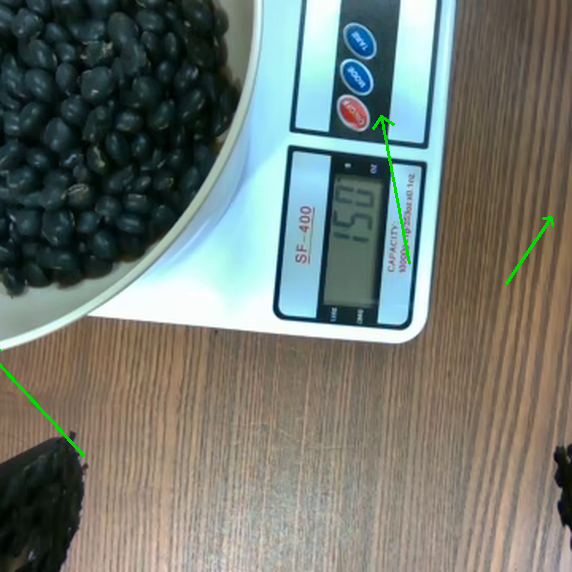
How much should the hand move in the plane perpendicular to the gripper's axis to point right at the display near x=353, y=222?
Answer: Right: 0.3 inches and up: 0.2 inches
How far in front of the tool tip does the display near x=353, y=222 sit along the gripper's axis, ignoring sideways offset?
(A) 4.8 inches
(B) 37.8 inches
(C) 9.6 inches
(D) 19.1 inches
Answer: A
